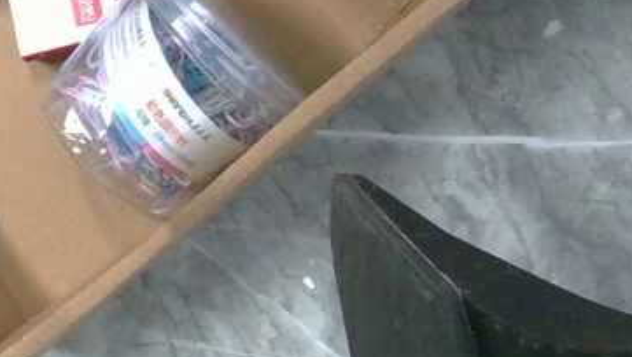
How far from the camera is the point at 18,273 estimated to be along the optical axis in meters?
0.260

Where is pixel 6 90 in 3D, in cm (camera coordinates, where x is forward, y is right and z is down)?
(25.4, -11.0, -3.1)

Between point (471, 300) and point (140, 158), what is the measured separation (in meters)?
0.133

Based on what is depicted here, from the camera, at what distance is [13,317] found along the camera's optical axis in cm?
25.5

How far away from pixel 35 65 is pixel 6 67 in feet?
0.038

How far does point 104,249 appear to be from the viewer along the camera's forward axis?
257 millimetres

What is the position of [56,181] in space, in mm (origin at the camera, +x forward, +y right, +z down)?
(256, -90, 1)

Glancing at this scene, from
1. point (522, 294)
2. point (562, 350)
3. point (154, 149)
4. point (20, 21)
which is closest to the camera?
point (562, 350)

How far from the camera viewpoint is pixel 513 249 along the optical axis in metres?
0.245

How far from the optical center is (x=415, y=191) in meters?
0.246

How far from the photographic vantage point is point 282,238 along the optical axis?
0.253 m

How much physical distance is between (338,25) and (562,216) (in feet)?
0.288

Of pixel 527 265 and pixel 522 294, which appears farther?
pixel 527 265

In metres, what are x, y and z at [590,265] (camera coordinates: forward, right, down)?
(0.244, 0.079, 0.025)

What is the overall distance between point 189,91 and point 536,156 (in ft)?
0.359

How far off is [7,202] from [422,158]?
143 mm

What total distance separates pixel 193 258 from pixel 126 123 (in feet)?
0.234

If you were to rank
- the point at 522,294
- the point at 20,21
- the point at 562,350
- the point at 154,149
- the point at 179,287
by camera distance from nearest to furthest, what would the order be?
the point at 562,350 → the point at 522,294 → the point at 154,149 → the point at 20,21 → the point at 179,287

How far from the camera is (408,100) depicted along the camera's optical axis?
24.3cm

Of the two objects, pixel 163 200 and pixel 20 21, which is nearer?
pixel 163 200

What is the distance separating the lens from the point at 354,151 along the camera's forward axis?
0.810 ft

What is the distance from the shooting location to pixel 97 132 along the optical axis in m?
0.203

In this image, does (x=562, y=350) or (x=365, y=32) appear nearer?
(x=562, y=350)
